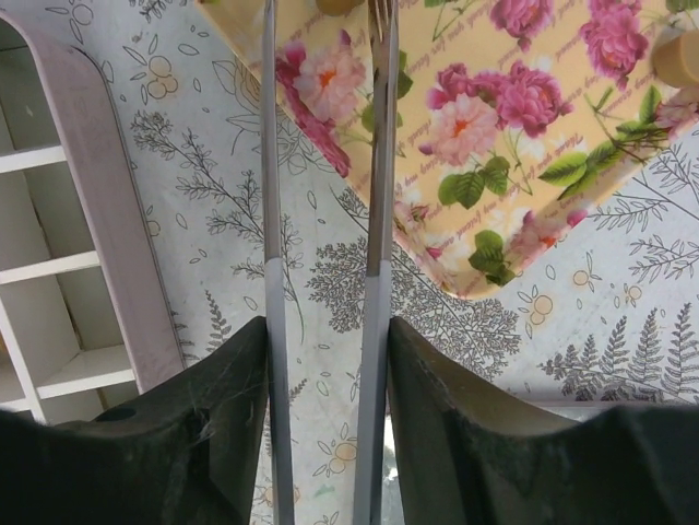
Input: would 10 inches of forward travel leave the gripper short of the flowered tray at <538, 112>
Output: no
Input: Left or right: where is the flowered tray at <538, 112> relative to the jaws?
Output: right
